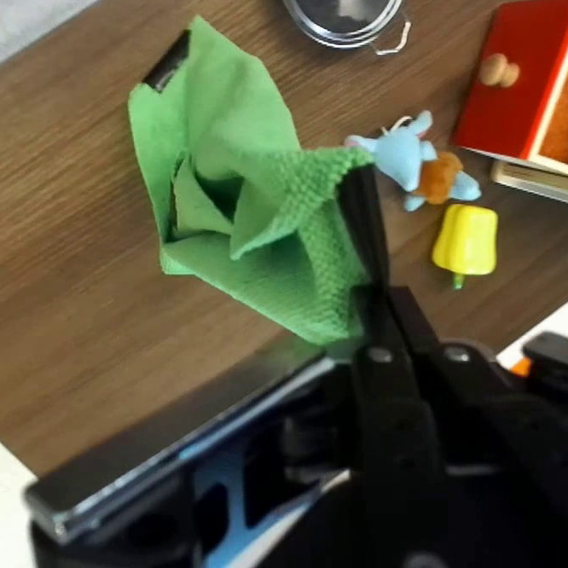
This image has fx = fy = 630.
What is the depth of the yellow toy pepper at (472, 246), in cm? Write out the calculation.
Real size ≈ 4.8 cm
Edges: (434, 245), (495, 248)
Apparent size = √((495 - 434)² + (248 - 245)²) = 61 px
Depth = focal length · real size / apparent size = 630 · 4.8 / 61 = 49.6 cm
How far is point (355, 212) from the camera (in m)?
0.163
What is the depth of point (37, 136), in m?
0.415
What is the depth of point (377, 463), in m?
0.095
